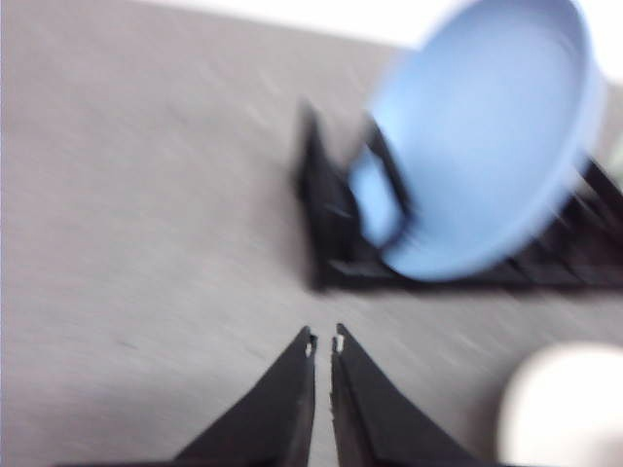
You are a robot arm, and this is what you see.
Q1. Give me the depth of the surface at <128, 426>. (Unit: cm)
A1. 22.9 cm

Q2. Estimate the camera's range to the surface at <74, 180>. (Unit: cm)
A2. 34.9 cm

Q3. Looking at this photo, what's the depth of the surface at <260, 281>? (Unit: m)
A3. 0.314 m

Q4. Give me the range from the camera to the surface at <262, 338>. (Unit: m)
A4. 0.282 m

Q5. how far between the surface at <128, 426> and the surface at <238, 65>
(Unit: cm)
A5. 44.1 cm

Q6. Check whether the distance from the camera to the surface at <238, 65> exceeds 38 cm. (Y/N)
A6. Y

